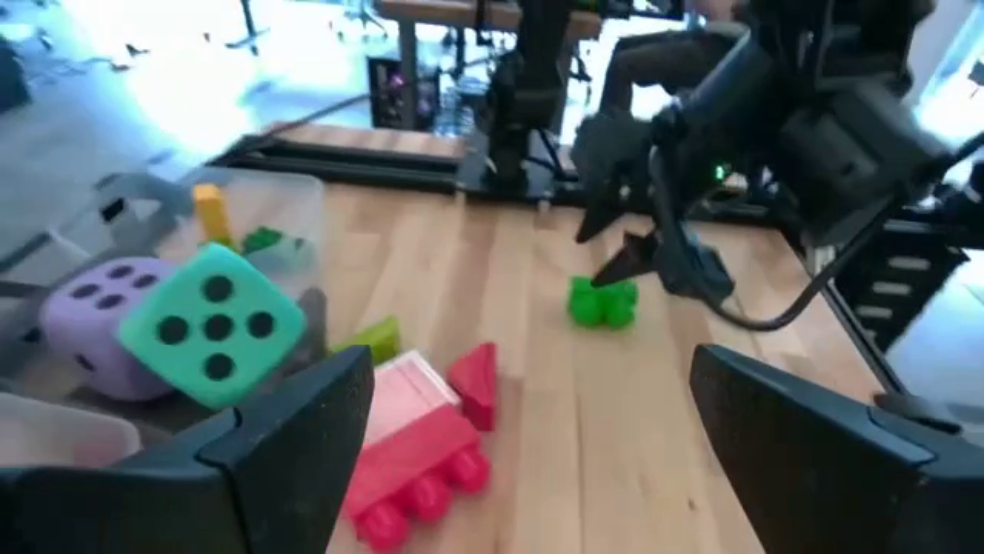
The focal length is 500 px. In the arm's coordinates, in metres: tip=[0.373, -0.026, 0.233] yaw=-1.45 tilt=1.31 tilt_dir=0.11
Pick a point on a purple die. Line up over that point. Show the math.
Purple die: pixel (83, 310)
Going straight down, the gripper lands: below the image
Gap right in the image ~ -0.281 m
Gap up in the image ~ 0.180 m
Image right, in the arm's axes = (cos(yaw), sin(yaw)) = (cos(-1.45), sin(-1.45)) = (0.121, -0.993)
Image up, in the arm's axes = (-sin(yaw), cos(yaw)) = (0.993, 0.121)
Move = gap right * image right + gap up * image up = -0.281 * (0.121, -0.993) + 0.180 * (0.993, 0.121) = (0.145, 0.301) m
Target = tip + move = (0.373, -0.026) + (0.145, 0.301) = (0.518, 0.275) m
Length of the move = sqrt(0.145**2 + 0.301**2) = 0.334 m
Already lined up (within 0.02 m)? 0.334 >= 0.02, so no
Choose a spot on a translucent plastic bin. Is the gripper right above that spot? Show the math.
Translucent plastic bin: pixel (53, 436)
Going straight down, the gripper lands: below the image
Gap right in the image ~ -0.264 m
Gap up in the image ~ 0.108 m
Image right, in the arm's axes = (cos(yaw), sin(yaw)) = (cos(-1.45), sin(-1.45)) = (0.121, -0.993)
Image up, in the arm's axes = (-sin(yaw), cos(yaw)) = (0.993, 0.121)
Move = gap right * image right + gap up * image up = -0.264 * (0.121, -0.993) + 0.108 * (0.993, 0.121) = (0.075, 0.275) m
Target = tip + move = (0.373, -0.026) + (0.075, 0.275) = (0.448, 0.249) m
Length of the move = sqrt(0.075**2 + 0.275**2) = 0.285 m
Lined up (within 0.02 m)? 0.285 >= 0.02, so no
